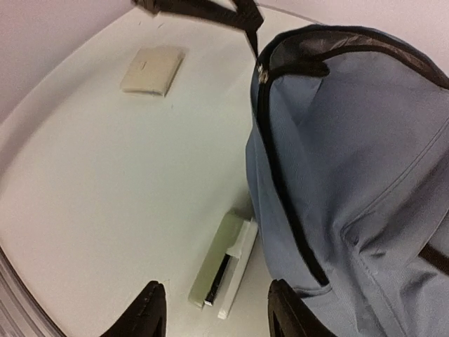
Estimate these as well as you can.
1. If a curtain were drawn across the photo starting from the left edge, would the beige card located at 153,68 be hidden before the centre is?
Yes.
2. If the photo were rotated a quarter turn clockwise, would the bag located at 348,145 end up nearer the top or bottom?
Bottom.
3. Someone directly in front of the camera, looking back at it, wants to face the beige card located at 153,68. Should they turn right or left?
Right.
